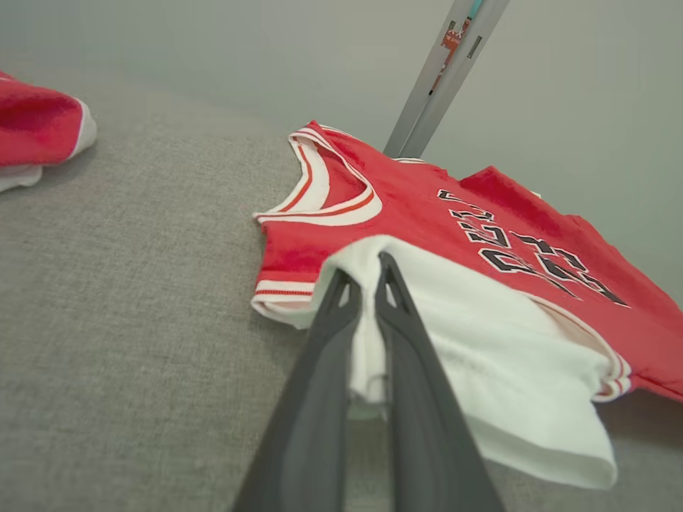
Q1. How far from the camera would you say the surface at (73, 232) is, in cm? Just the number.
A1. 15.8

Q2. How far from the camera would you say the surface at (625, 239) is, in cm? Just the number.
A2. 84.1

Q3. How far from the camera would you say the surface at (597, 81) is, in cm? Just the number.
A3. 58.6

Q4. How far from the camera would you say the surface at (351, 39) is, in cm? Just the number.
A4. 53.6

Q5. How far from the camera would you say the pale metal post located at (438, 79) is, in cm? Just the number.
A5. 58.4

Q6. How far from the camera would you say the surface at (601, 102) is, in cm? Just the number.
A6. 61.2

